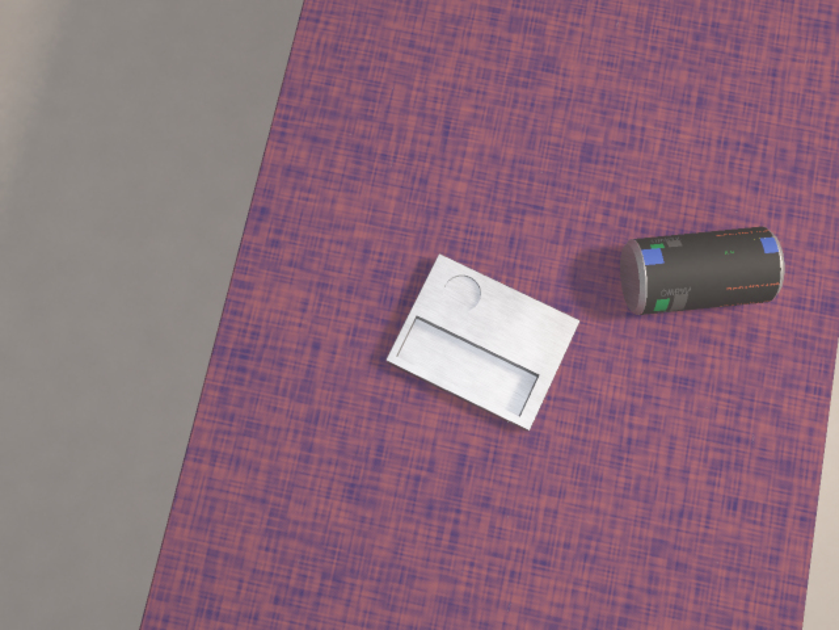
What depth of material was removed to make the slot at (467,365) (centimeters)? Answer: 1.9
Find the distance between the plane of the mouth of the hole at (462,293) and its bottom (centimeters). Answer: 0.6
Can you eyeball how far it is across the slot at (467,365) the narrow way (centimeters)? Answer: 4.1
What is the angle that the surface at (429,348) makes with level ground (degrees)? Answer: 0
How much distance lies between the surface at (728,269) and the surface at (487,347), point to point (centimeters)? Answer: 21.0
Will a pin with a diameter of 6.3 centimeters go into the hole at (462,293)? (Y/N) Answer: N
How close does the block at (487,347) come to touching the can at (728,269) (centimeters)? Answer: 4.5
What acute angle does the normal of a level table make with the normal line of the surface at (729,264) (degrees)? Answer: 6
